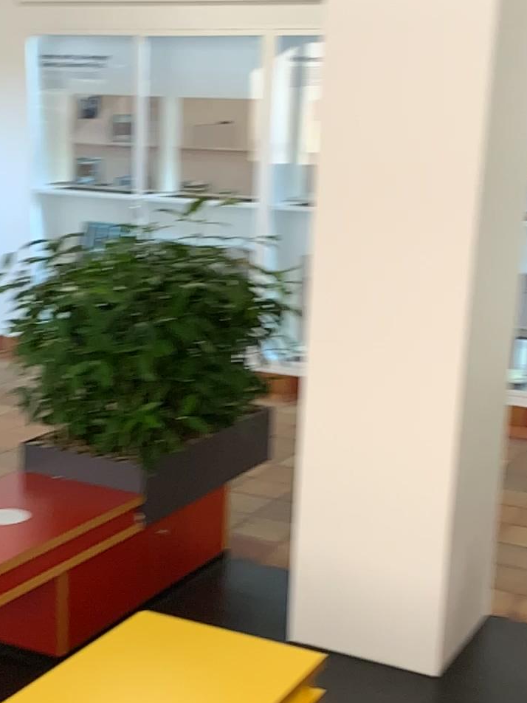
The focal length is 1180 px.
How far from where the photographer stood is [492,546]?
4788 mm

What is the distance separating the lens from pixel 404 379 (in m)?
3.45

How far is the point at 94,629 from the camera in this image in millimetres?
3730

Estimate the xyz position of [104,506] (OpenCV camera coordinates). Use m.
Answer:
(-0.51, 0.50, 3.76)

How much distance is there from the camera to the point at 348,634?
145 inches

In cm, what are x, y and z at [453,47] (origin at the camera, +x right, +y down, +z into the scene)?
(51, -81, 323)

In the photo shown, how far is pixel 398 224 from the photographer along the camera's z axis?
3.40 metres

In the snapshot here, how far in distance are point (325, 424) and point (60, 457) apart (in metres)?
0.97

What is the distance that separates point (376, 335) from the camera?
347cm

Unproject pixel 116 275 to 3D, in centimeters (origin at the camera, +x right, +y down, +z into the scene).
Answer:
(-49, -25, 389)

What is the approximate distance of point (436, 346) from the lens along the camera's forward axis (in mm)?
3392

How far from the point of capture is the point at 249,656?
266cm

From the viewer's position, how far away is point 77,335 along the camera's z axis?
12.4 ft
